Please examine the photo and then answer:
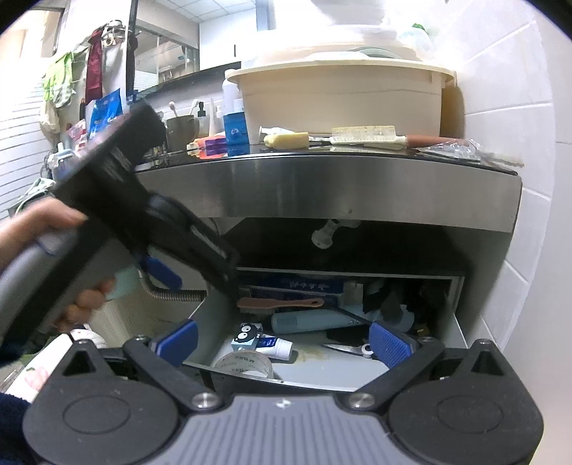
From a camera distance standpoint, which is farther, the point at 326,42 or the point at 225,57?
the point at 225,57

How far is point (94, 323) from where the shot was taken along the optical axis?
2.369 ft

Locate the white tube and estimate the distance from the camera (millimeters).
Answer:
[279, 346], 422 millimeters

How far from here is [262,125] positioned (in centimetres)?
46.6

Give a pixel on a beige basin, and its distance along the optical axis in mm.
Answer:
(343, 97), 402 mm

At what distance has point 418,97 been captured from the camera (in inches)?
14.68

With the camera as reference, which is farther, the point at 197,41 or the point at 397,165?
the point at 197,41

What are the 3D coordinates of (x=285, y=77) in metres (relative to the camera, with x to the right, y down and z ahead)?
(0.003, -0.324, 0.396)

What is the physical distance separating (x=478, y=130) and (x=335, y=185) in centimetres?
28.6

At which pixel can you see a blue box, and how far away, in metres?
(236, 131), 0.582 metres

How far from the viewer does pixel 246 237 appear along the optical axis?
56.0cm

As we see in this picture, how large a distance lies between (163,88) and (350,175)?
0.946 meters

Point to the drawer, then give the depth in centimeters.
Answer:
[340, 368], 40.8 centimeters

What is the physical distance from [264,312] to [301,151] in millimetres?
320

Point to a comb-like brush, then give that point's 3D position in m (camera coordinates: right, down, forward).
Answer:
(368, 135), at (0.118, -0.174, 0.331)

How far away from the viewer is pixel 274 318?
484mm

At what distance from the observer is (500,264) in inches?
11.16

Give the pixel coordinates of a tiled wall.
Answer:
(537,170)

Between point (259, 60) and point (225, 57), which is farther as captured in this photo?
point (225, 57)

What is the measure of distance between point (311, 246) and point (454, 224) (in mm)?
274

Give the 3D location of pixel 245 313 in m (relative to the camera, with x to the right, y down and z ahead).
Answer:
(-0.078, 0.108, 0.529)

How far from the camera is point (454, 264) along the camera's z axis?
1.310ft

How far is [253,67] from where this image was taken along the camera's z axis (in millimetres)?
384
